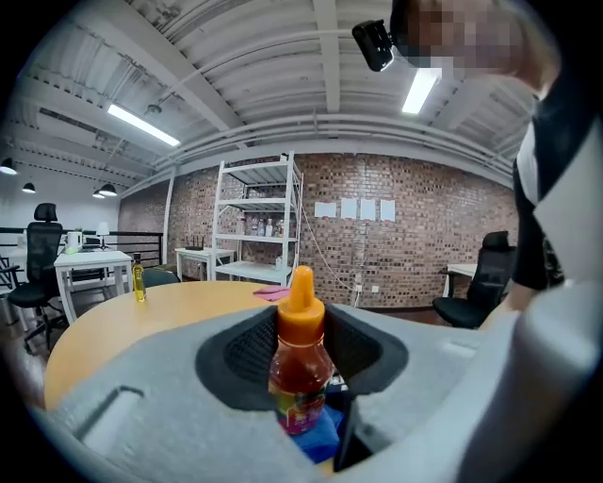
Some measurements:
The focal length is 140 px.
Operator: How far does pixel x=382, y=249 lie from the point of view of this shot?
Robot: about 1.82 meters
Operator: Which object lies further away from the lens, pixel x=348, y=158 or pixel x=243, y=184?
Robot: pixel x=243, y=184
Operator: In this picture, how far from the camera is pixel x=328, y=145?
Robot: about 1.97 meters
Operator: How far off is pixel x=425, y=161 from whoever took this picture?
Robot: about 1.68 meters
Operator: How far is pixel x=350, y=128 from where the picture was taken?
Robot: about 1.58 meters
